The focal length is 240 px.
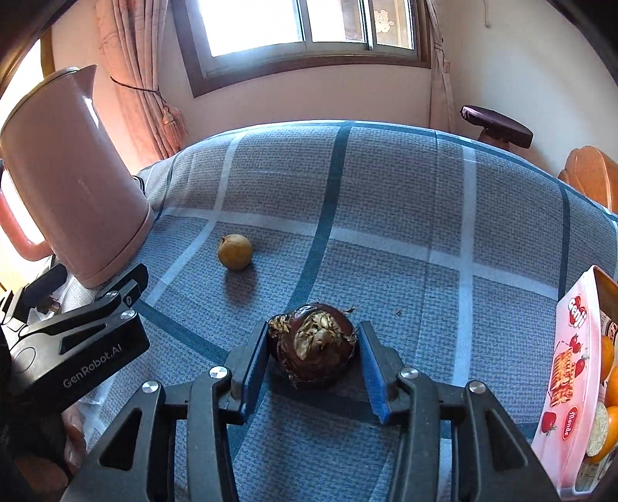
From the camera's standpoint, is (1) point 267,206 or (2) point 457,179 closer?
(2) point 457,179

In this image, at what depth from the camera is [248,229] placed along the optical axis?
18.2 centimetres

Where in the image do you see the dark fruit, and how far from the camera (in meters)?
(314, 349), 0.096 meters

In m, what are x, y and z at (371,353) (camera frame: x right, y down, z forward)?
(0.024, 0.034, 0.087)

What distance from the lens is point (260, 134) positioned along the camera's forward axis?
0.641 ft

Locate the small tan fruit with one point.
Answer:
(234, 251)

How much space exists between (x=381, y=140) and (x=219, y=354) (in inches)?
7.44

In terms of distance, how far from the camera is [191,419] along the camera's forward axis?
1.97 inches

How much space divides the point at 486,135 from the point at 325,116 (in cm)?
121.5

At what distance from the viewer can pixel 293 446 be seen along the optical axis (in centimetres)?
9.0

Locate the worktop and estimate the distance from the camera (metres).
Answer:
(386, 192), 0.160 metres

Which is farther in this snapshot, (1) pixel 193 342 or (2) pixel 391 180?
(2) pixel 391 180

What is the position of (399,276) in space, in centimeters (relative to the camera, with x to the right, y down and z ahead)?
(5.6, 0.7, 14.4)

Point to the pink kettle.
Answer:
(69, 173)

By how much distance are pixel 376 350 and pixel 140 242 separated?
25.0cm

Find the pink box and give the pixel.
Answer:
(571, 366)

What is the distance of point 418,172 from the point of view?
152mm

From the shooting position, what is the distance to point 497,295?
0.123m

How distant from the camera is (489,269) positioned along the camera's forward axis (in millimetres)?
132

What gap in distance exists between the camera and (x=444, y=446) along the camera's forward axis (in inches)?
3.02

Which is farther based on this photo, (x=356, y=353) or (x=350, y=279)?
(x=350, y=279)
